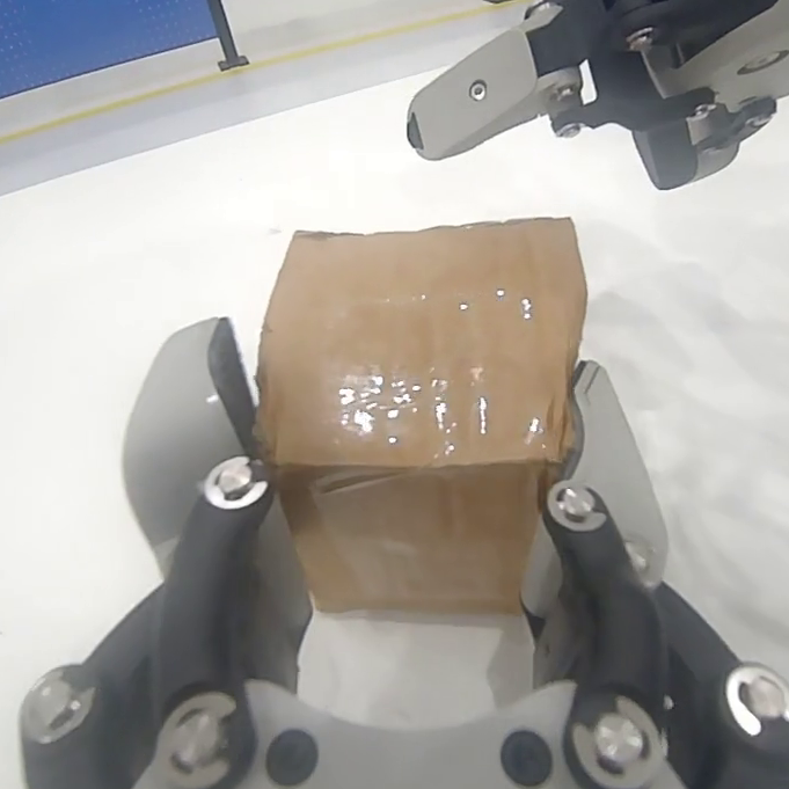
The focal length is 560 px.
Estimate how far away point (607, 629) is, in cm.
7.3
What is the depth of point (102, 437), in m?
0.229
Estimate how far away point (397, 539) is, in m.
0.125
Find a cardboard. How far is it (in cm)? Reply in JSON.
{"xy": [417, 360], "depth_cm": 11.8}
